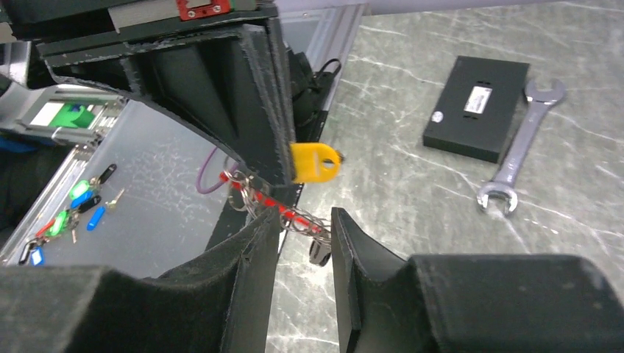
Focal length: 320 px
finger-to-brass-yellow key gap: 3 cm.
